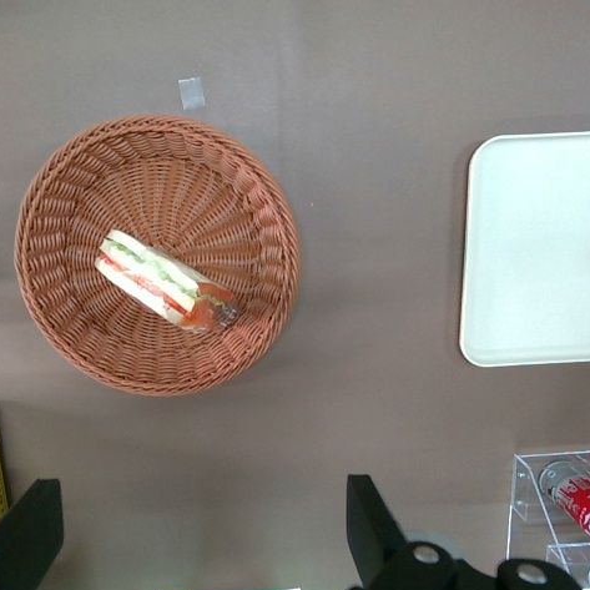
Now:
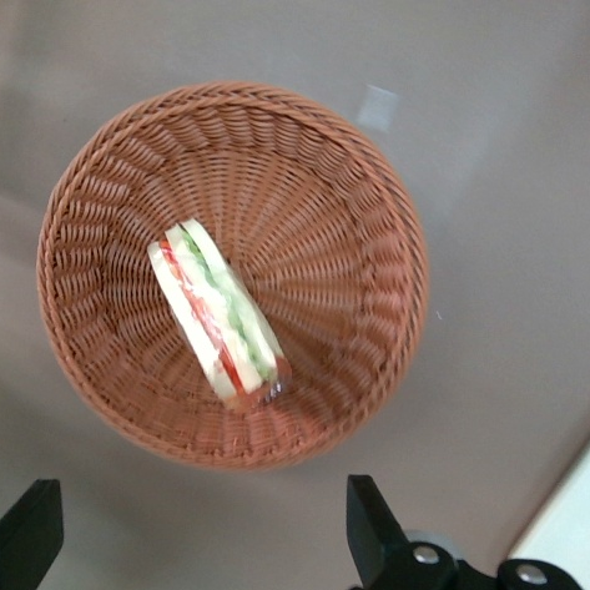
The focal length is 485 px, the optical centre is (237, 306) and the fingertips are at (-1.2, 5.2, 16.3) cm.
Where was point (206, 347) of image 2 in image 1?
[154, 300]
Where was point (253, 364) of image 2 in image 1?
[185, 293]
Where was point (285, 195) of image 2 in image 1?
[163, 182]
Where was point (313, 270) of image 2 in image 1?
[209, 220]
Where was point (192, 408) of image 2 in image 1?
[185, 355]
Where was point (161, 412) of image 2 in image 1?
[164, 367]
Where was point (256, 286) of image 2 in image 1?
[178, 251]
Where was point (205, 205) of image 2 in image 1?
[115, 216]
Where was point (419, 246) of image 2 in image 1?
[259, 167]
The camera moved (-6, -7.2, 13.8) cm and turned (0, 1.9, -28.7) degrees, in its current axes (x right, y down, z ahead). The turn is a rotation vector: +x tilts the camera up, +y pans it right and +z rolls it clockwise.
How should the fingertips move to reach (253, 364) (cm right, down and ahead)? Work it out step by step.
Same point in image 1: (185, 293)
Lens distortion: small
Without the rotation = (185, 293) rotated by (0, -1.9, 28.7) degrees = (182, 266)
Parallax in y = 266 - 364 = -98 px
Pixels from centre = 266 - 306 = -40 px
Depth = (focal length · move down - pixels from centre · move ahead) / parallax = (485 · (-7.2) - (-40) · 13.8) / (-98) = (-3492 - (-552)) / (-98) = -2940 / (-98) = 30.0 cm
Right of the camera = (x - centre x) · depth / focal length = (253 - 237) · 30.0 / 485 = 1.0 cm
Down from the camera = (y - centre y) · depth / focal length = (364 - 306) · 30.0 / 485 = 3.6 cm
From the fingertips = (right, down, depth) - fingertips = (1.0, 3.6, 30.0) - (-1.2, 5.2, 16.3) = (2.2, -1.6, 13.7) cm
Would closing now pinch that exact spot? no
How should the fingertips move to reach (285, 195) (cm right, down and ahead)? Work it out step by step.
Same point in image 1: (163, 182)
Lens distortion: small
Without the rotation = (163, 182) rotated by (0, -1.9, 28.7) degrees = (216, 157)
Parallax in x = 216 - 285 = -69 px
Pixels from centre = 216 - 237 = -21 px
Depth = (focal length · move right - pixels from centre · move ahead) / parallax = (485 · (-6) - (-21) · 13.8) / (-69) = (-2910 - (-289.8)) / (-69) = -2620.2 / (-69) = 38.0 cm
Right of the camera = (x - centre x) · depth / focal length = (285 - 237) · 38.0 / 485 = 3.8 cm
Down from the camera = (y - centre y) · depth / focal length = (195 - 306) · 38.0 / 485 = -8.7 cm
From the fingertips = (right, down, depth) - fingertips = (3.8, -8.7, 38.0) - (-1.2, 5.2, 16.3) = (5.0, -13.9, 21.7) cm
Would closing now pinch that exact spot? no
